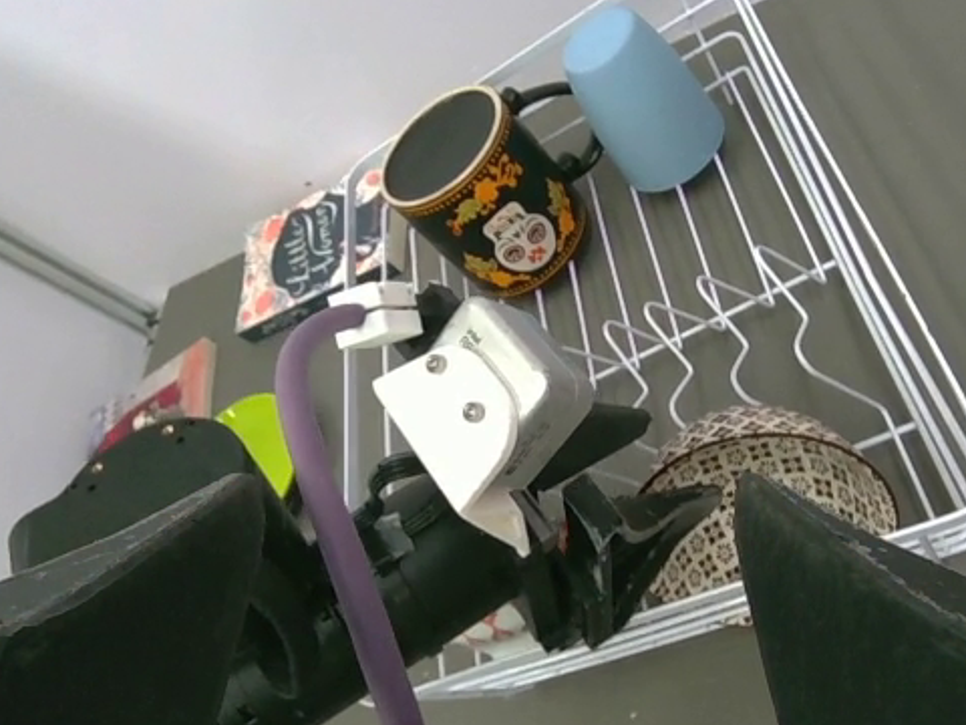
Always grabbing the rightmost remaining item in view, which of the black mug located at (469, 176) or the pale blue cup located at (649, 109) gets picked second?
The black mug.

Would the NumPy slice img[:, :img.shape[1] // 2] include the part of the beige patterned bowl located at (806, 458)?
No.

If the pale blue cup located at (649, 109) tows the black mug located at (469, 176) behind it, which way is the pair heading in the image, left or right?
Right.

